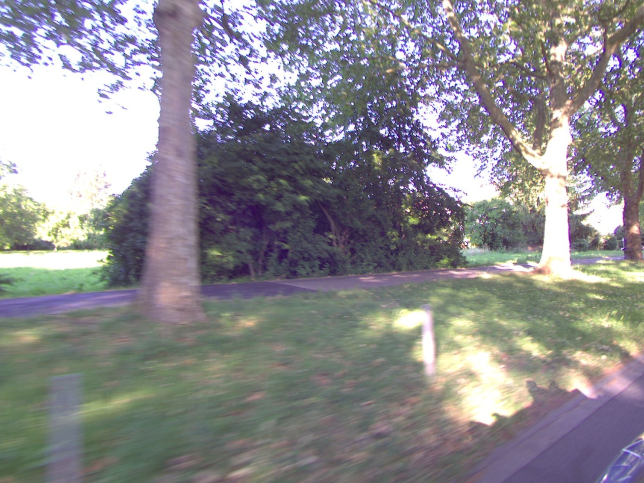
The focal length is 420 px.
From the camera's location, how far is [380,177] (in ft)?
62.0

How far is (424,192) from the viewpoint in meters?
24.1

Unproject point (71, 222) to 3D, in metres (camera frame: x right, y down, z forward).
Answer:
(-35.37, -2.64, 57.81)

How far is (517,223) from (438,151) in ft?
122

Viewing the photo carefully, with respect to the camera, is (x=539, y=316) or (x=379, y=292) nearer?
(x=539, y=316)

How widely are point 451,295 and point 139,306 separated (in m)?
6.85

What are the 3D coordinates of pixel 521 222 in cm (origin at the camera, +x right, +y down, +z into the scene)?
(2466, -232, 5443)

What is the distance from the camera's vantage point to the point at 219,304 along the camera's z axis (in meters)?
7.18

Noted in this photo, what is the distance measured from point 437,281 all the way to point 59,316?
9548 millimetres

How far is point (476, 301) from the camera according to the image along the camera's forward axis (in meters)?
9.08

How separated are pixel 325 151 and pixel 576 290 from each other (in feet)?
29.7

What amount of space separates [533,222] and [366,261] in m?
53.5

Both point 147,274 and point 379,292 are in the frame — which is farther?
point 379,292

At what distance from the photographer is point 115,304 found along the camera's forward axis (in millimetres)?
6412

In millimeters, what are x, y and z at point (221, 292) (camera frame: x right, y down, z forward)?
(-2213, 1083, 9214)

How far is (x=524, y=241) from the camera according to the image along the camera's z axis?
184 ft

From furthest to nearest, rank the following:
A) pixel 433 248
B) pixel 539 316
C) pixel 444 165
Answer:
pixel 444 165 > pixel 433 248 > pixel 539 316

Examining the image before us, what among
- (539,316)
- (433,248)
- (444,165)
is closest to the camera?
(539,316)

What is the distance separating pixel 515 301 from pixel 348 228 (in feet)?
34.0

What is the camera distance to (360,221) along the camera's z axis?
56.9ft

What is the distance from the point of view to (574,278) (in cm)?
1417

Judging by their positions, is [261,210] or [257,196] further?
[261,210]

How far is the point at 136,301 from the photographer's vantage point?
225 inches
